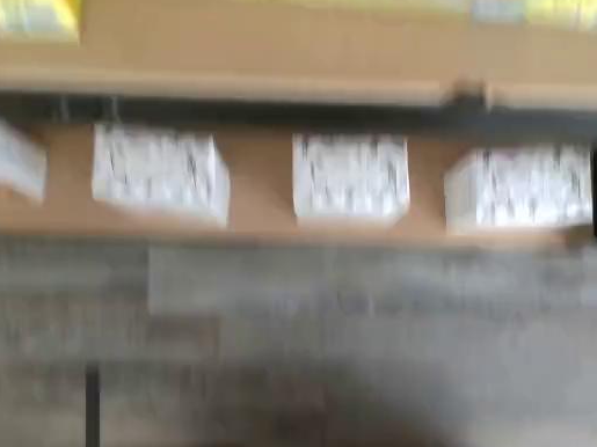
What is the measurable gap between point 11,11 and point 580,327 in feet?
2.901

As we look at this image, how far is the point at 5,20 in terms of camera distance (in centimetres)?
25.2

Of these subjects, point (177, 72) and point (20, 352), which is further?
point (20, 352)

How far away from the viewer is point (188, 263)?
0.979 m

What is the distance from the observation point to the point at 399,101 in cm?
27.4

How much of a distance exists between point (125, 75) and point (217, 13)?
1.63 inches

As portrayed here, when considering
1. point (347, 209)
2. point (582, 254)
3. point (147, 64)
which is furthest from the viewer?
point (582, 254)

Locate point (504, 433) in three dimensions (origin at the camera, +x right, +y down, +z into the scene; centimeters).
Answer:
(28.2, 28.8, 94.4)

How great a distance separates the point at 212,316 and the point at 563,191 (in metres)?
0.491

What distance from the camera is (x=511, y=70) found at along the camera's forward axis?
26.2cm

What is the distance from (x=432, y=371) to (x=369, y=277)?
0.156m

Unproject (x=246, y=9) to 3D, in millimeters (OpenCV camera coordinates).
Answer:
(-20, -80, 268)

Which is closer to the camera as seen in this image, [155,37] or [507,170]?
[155,37]

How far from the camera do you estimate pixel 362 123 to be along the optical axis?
0.302 m

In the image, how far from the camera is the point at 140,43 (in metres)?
0.266

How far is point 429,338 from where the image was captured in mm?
957

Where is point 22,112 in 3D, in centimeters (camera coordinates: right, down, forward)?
(-11.6, -4.6, 30.2)

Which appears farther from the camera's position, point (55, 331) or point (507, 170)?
point (55, 331)

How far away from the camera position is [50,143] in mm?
925

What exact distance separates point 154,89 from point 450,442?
803mm

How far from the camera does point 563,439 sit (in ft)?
3.087

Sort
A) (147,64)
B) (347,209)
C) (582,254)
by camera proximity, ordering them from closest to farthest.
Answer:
(147,64) → (347,209) → (582,254)

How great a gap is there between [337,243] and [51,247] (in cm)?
39.8
